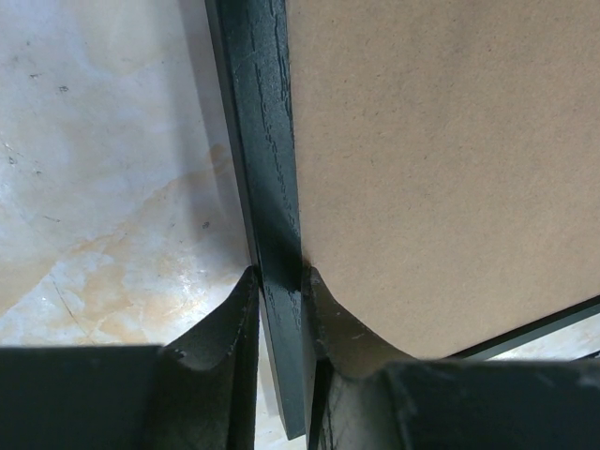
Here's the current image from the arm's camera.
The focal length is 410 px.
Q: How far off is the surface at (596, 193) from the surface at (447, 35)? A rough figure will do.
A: ~5 in.
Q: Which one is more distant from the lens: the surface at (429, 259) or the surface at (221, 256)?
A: The surface at (429, 259).
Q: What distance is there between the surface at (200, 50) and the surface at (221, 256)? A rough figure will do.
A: ~3 in.
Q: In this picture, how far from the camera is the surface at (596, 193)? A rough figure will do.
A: ~8 in.
